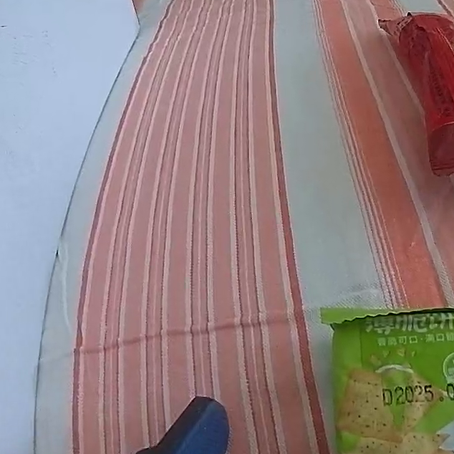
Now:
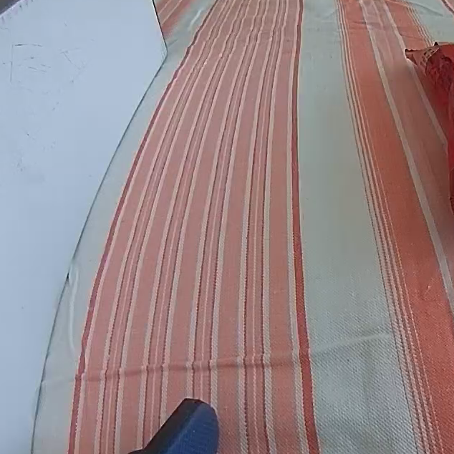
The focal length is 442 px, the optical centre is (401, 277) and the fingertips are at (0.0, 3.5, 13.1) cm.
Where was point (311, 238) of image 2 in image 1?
[297, 202]
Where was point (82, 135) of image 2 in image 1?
[65, 112]
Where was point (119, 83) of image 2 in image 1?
[97, 59]
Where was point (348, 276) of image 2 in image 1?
[335, 237]
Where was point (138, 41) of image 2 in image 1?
[112, 18]
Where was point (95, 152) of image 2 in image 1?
[76, 129]
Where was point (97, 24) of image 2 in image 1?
[76, 1]
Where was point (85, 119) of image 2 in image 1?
[67, 95]
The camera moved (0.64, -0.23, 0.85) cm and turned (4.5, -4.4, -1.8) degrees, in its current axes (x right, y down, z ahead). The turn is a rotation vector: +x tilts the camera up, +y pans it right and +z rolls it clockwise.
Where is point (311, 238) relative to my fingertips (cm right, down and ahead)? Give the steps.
Same point in image 1: (297, 202)
Lens distortion: too large to triangulate
Estimated depth ≈ 15.0 cm
Right of the camera = (x − centre x) × depth / focal length = (311 − 401) × 15.0 / 442 = -3.1 cm
Down from the camera = (y − centre y) × depth / focal length = (238 − 277) × 15.0 / 442 = -1.3 cm
Offset = (right, down, depth) − fingertips = (-3.1, -1.3, 15.0) − (0.0, 3.5, 13.1) = (-3.1, -4.8, 1.9) cm
If I closed now, would that point be between the fingertips? no
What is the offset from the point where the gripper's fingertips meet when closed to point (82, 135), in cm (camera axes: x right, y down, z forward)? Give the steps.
Same point in image 1: (65, 112)
Lens distortion: too large to triangulate
Estimated depth ≈ 15.4 cm
Right of the camera ≈ -14.5 cm
Down from the camera ≈ -6.4 cm
Offset = (right, down, depth) − fingertips = (-14.5, -6.4, 15.4) − (0.0, 3.5, 13.1) = (-14.5, -9.9, 2.3) cm
If I closed now, would that point be between the fingertips? no
